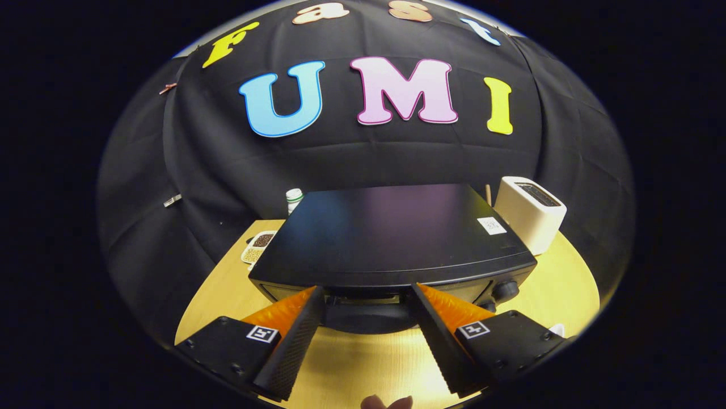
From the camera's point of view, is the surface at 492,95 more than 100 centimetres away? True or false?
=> false
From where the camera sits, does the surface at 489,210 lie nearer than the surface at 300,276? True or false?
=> false
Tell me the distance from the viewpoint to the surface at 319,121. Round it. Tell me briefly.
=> The surface at 319,121 has a depth from the camera of 53 centimetres.
